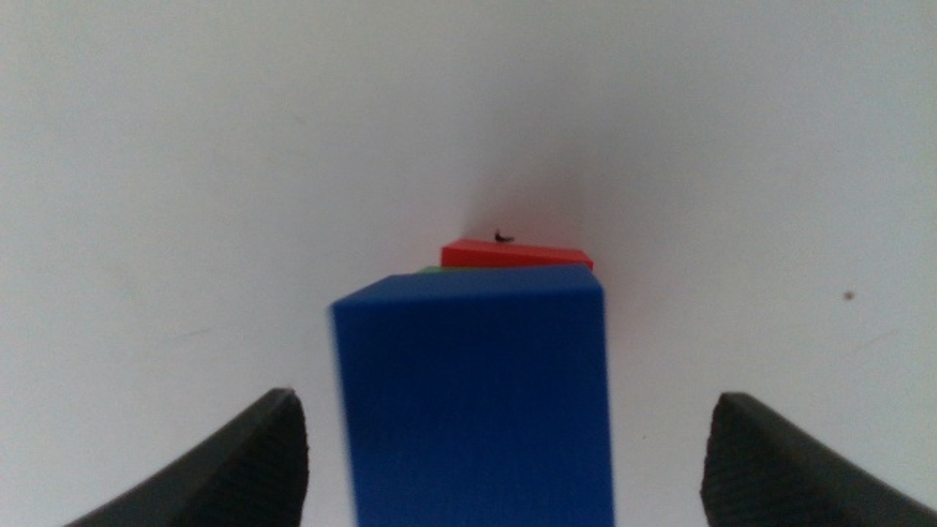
What planar move lines the claw up with the deep-blue cube @ <473, 346>, no forward motion? (Unit: inches) Just the number. Positive means left and down.
(+0.2, -0.3)

i need the depth for the deep-blue cube @ <473, 346>
(Unit: inches) Just the number.
5.5

